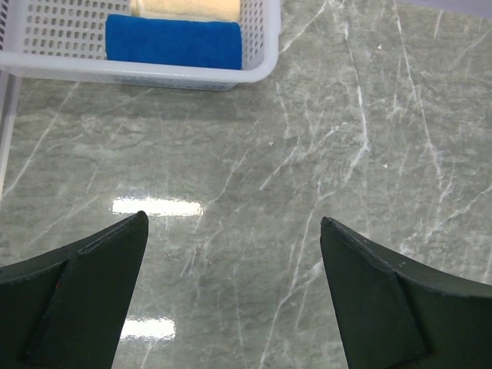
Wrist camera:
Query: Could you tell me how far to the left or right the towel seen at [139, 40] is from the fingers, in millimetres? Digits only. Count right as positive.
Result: -116
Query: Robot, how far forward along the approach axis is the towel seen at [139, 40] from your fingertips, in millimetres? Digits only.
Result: 257
